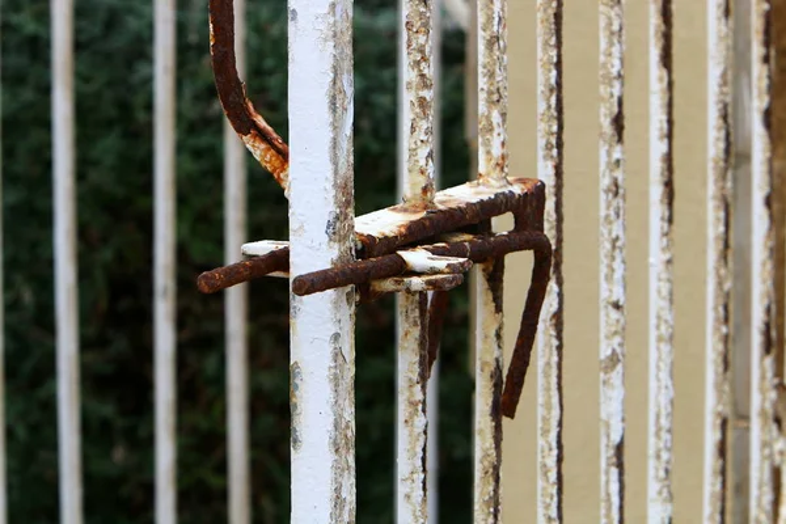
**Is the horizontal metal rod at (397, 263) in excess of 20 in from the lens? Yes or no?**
yes

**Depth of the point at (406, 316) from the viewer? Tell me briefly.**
Maybe 41 in.

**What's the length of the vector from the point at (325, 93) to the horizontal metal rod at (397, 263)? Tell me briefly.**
About 4 in, straight-line.

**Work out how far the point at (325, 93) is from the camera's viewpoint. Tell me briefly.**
The camera is 38 in from the point at (325, 93).

